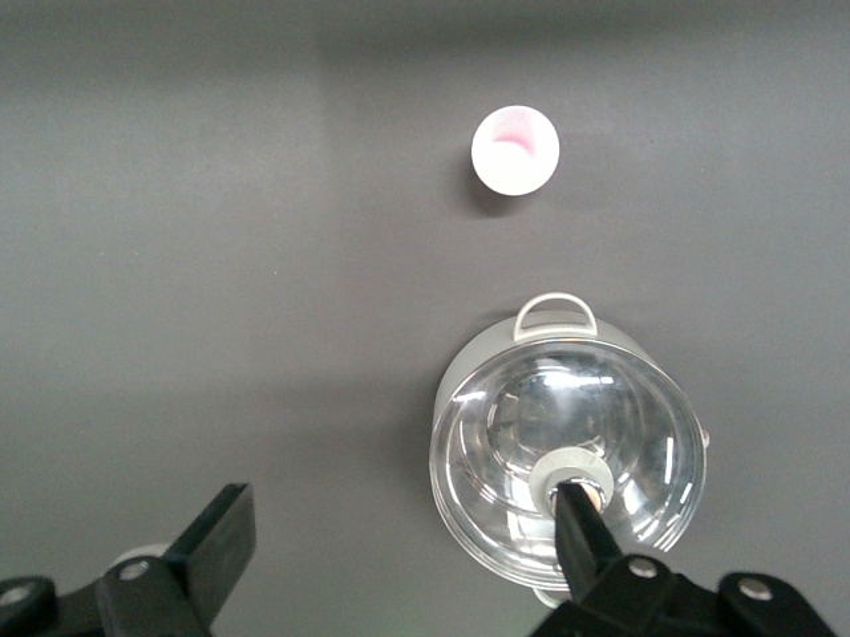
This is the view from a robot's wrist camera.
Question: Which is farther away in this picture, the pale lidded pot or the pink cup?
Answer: the pink cup

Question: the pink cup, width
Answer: 7.9 cm

